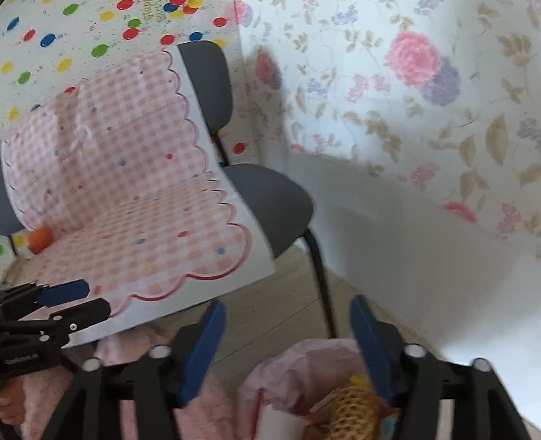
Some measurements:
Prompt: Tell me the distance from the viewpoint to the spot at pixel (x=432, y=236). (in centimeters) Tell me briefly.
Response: Roughly 43.7 centimeters.

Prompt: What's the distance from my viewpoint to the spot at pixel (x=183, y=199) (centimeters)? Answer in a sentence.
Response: The depth is 45.0 centimeters.

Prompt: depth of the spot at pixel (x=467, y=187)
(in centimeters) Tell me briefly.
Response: About 33.0 centimeters.

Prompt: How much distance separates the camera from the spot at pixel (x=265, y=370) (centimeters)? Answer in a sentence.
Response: It's about 33.0 centimeters away.

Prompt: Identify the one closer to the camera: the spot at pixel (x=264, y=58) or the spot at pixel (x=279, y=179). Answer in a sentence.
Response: I'd say the spot at pixel (x=279, y=179).

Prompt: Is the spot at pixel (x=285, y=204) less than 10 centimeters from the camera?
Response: no

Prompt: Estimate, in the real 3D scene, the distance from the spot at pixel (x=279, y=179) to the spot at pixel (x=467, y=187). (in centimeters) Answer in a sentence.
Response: That's roughly 33.8 centimeters.

